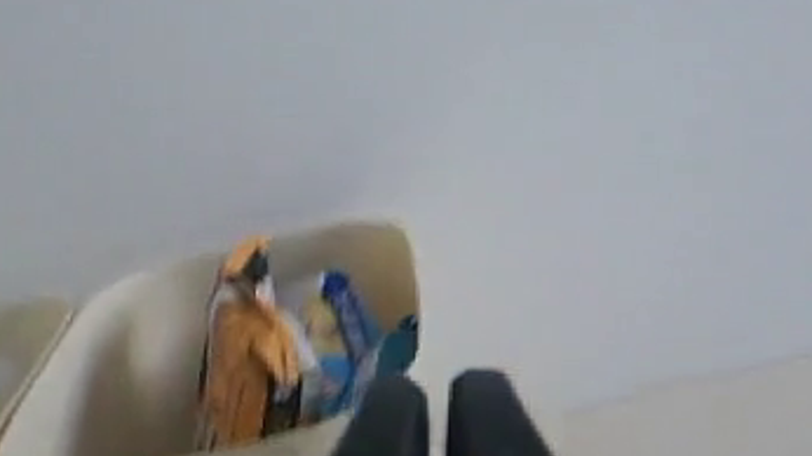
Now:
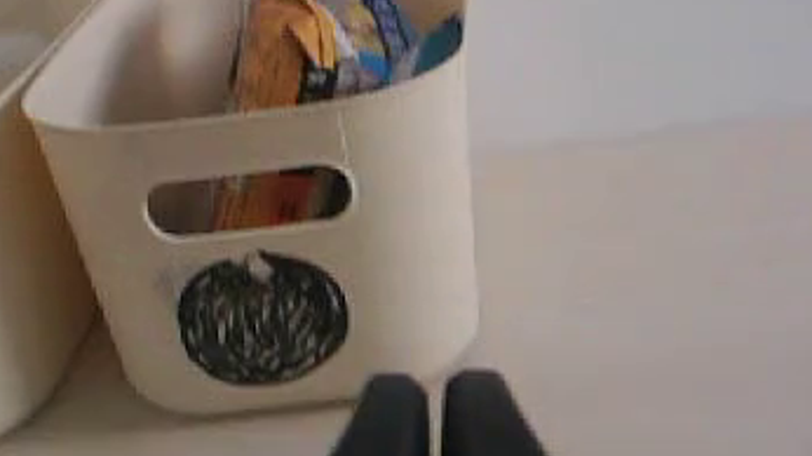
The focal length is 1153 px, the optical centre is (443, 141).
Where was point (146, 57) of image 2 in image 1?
[116, 377]
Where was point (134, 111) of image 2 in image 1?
[106, 437]
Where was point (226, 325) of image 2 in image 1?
out of view
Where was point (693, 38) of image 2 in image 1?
[649, 293]
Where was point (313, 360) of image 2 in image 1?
out of view
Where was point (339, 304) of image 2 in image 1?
out of view
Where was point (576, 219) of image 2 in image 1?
out of view
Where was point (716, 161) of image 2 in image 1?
[689, 414]
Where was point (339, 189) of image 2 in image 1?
out of view
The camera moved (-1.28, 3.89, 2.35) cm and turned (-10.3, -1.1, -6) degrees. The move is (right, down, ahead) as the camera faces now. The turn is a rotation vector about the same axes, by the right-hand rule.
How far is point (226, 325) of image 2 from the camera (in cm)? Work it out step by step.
Match in image 1: out of view, so can't triangulate
Estimated depth ≈ 46.3 cm
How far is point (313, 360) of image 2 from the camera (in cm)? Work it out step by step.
Match in image 1: out of view, so can't triangulate
Estimated depth ≈ 47.5 cm
